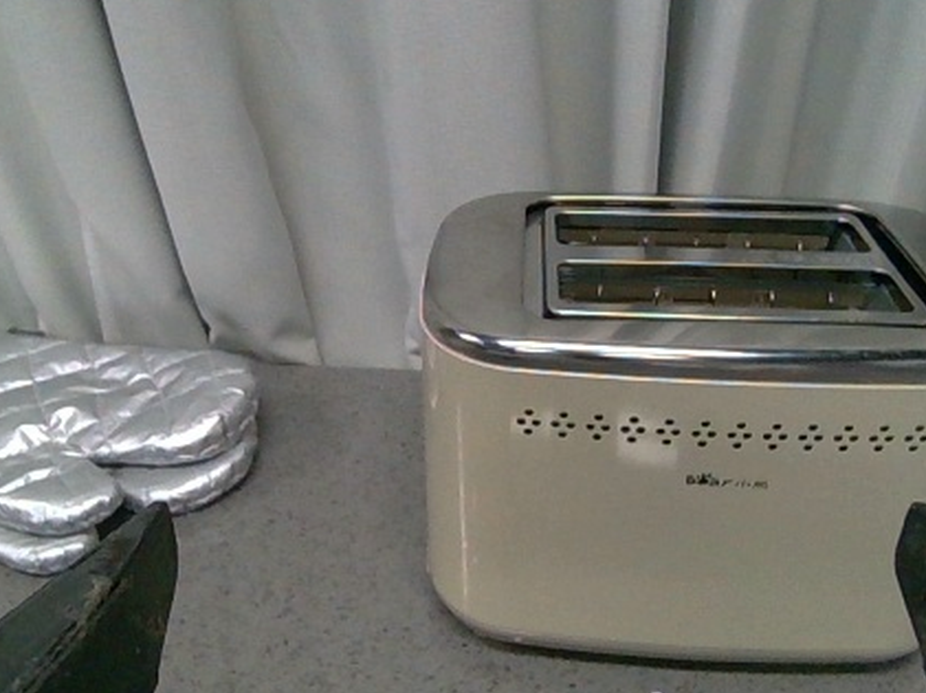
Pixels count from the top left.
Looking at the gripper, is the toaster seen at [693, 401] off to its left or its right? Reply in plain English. To grasp the toaster seen at [693, 401], the jaws have to slide right.
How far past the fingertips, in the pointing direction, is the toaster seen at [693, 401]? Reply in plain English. Along where the gripper points, the separation between its tips and the toaster seen at [693, 401] is 193 millimeters.
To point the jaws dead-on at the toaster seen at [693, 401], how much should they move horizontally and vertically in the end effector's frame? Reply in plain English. The in-plane displacement from the gripper axis to the toaster seen at [693, 401] amounts to 83 millimeters right and 116 millimeters down.
